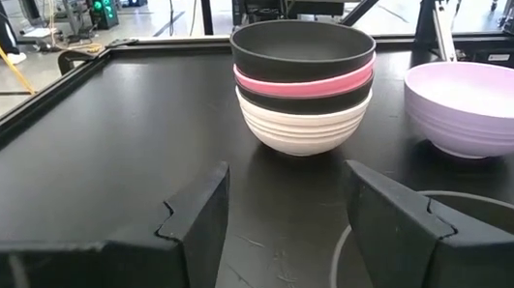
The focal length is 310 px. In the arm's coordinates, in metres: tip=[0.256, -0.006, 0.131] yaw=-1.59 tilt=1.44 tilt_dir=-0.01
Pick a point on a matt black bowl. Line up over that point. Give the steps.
Matt black bowl: at (304, 48)
Spot straight below the gripper: below the image
Offset right in the image ≈ 0.044 m
Offset up in the image ≈ 0.307 m
Image right, in the arm's axes = (cos(yaw), sin(yaw)) = (cos(-1.59), sin(-1.59)) = (-0.019, -1.000)
Image up, in the arm's axes = (-sin(yaw), cos(yaw)) = (1.000, -0.019)
Move = offset right * image right + offset up * image up = 0.044 * (-0.019, -1.000) + 0.307 * (1.000, -0.019) = (0.306, -0.050) m
Target = tip + move = (0.256, -0.006) + (0.306, -0.050) = (0.562, -0.056) m
Length of the move = sqrt(0.306^2 + (-0.050)^2) = 0.310 m
Lined up to begin with (within 0.02 m)? 0.310 >= 0.02, so no
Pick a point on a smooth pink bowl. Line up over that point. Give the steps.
Smooth pink bowl: at (307, 84)
Spot straight below the gripper: below the image
Offset right in the image ≈ 0.030 m
Offset up in the image ≈ 0.173 m
Image right, in the arm's axes = (cos(yaw), sin(yaw)) = (cos(-1.59), sin(-1.59)) = (-0.019, -1.000)
Image up, in the arm's axes = (-sin(yaw), cos(yaw)) = (1.000, -0.019)
Move = offset right * image right + offset up * image up = 0.030 * (-0.019, -1.000) + 0.173 * (1.000, -0.019) = (0.172, -0.033) m
Target = tip + move = (0.256, -0.006) + (0.172, -0.033) = (0.428, -0.039) m
Length of the move = sqrt(0.172^2 + (-0.033)^2) = 0.175 m
Lined up to begin with (within 0.02 m)? 0.175 >= 0.02, so no
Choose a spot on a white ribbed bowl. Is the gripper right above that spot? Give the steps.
White ribbed bowl: at (304, 125)
Spot straight below the gripper: below the image
Offset right in the image ≈ 0.029 m
Offset up in the image ≈ 0.173 m
Image right, in the arm's axes = (cos(yaw), sin(yaw)) = (cos(-1.59), sin(-1.59)) = (-0.019, -1.000)
Image up, in the arm's axes = (-sin(yaw), cos(yaw)) = (1.000, -0.019)
Move = offset right * image right + offset up * image up = 0.029 * (-0.019, -1.000) + 0.173 * (1.000, -0.019) = (0.172, -0.032) m
Target = tip + move = (0.256, -0.006) + (0.172, -0.032) = (0.428, -0.038) m
Length of the move = sqrt(0.172^2 + (-0.032)^2) = 0.175 m
Lined up (within 0.02 m)? 0.175 >= 0.02, so no
